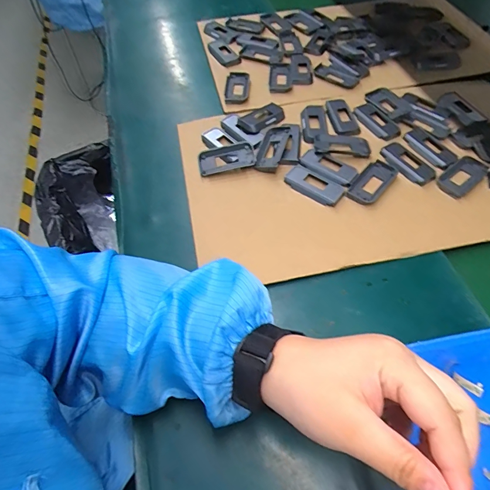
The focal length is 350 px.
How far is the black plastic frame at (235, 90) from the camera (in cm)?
55.1
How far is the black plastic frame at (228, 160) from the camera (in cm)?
46.8
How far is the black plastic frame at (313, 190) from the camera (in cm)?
44.3
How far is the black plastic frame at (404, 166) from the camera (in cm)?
45.6
